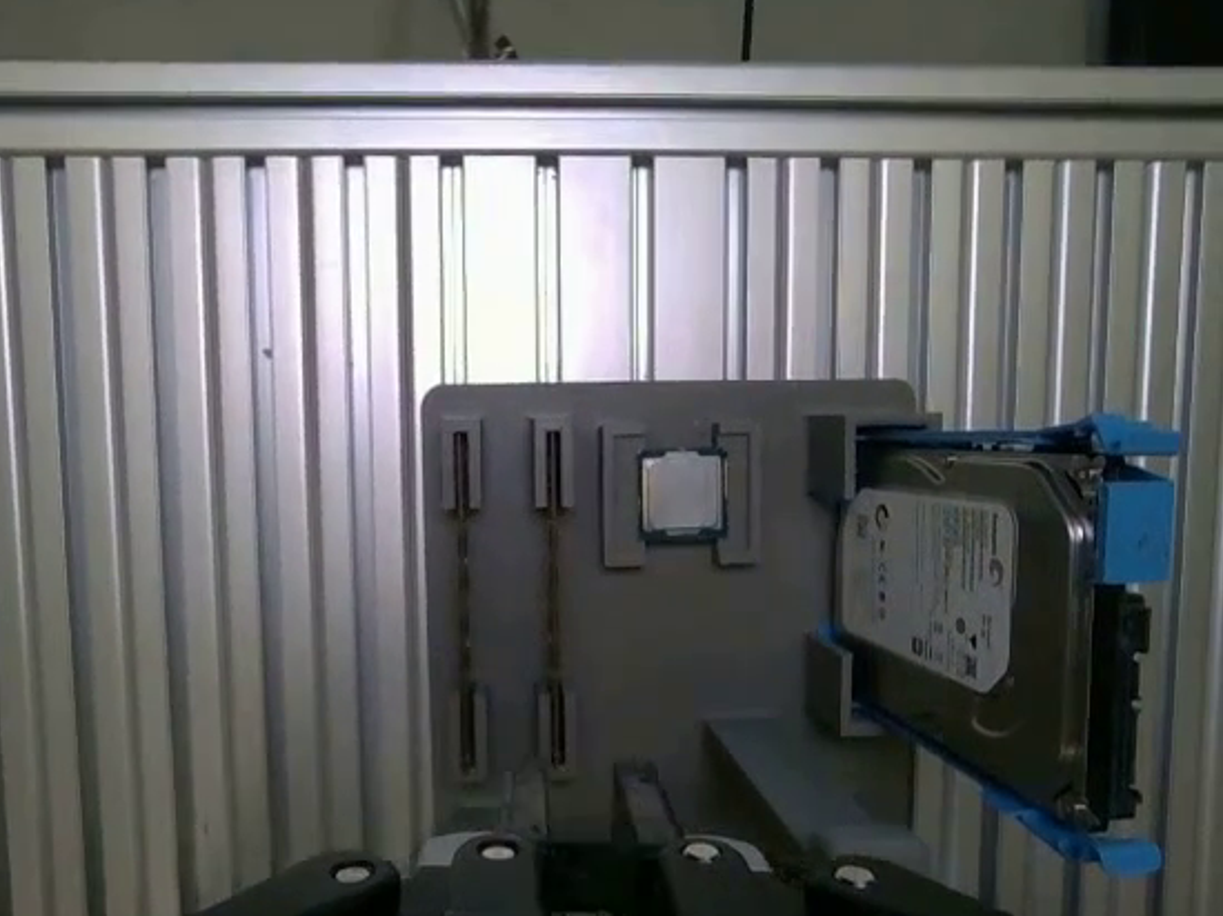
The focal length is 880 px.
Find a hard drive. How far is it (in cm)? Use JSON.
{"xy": [970, 616], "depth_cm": 27.1}
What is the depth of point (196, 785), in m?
0.376
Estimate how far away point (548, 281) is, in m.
0.364
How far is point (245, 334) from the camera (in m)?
0.360
